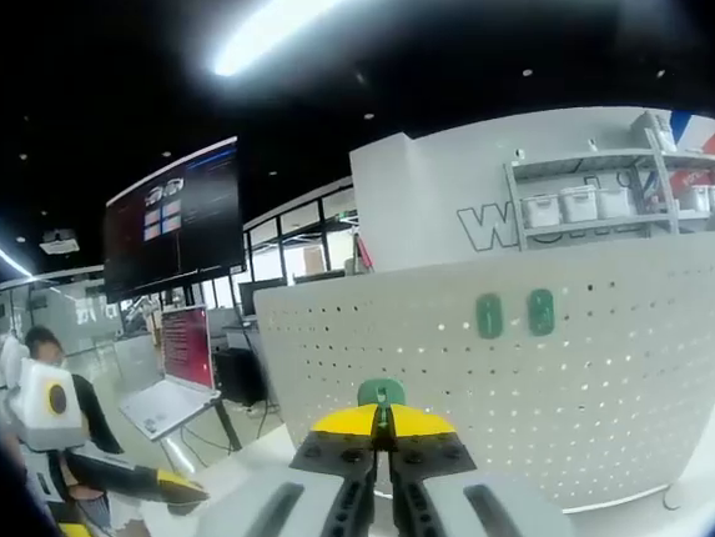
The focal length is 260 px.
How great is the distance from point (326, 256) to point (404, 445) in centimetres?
413.6

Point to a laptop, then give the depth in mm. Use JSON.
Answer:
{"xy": [170, 394], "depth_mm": 586}

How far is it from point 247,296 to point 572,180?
3.545 metres

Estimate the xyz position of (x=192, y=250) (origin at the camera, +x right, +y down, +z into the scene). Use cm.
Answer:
(-41.3, -5.0, 56.8)

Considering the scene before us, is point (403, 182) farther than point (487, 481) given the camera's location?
Yes

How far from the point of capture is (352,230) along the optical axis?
388.2cm

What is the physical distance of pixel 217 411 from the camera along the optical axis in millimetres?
700

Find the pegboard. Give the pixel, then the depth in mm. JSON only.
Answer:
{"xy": [589, 375], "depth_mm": 166}

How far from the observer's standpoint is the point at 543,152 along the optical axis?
1953 mm

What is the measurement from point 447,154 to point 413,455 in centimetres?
295.5

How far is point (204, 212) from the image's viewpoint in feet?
1.862

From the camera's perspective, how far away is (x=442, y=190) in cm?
262.0

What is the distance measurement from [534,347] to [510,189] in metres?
1.948

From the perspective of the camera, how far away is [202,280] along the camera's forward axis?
0.582 m

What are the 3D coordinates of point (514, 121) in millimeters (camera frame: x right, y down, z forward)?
(1581, -1560, 2071)

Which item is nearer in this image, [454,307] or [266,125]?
[454,307]

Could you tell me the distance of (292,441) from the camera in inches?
16.91

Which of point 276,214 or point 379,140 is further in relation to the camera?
point 276,214

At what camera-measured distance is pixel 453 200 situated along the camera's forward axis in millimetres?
2566
